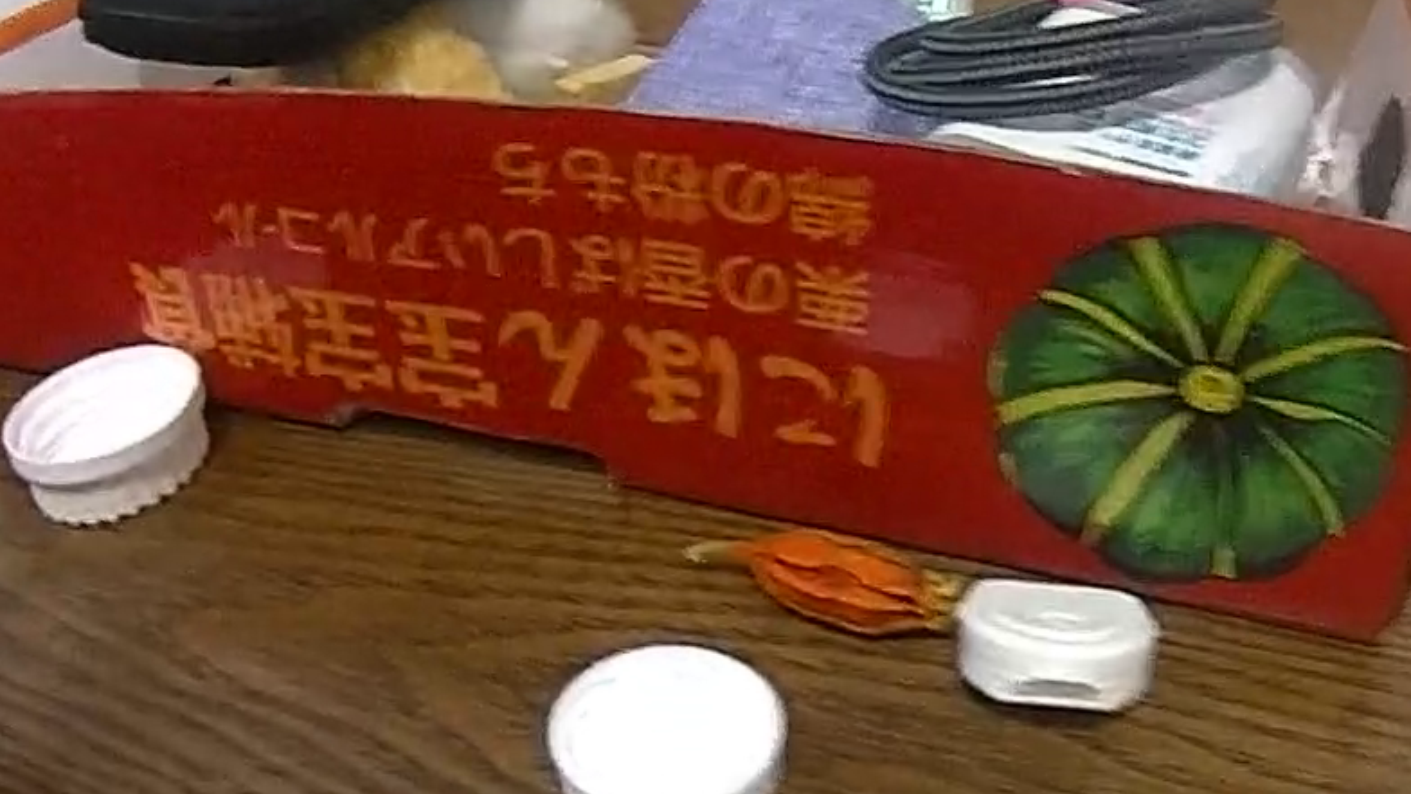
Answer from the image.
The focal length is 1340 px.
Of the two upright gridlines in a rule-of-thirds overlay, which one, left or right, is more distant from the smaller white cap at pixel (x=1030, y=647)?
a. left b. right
a
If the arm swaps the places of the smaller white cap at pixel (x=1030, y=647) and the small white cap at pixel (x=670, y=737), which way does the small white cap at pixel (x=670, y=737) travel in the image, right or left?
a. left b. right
b
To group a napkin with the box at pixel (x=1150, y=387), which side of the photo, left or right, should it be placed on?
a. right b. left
a
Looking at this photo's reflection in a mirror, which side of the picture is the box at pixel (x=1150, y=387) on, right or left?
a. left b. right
a
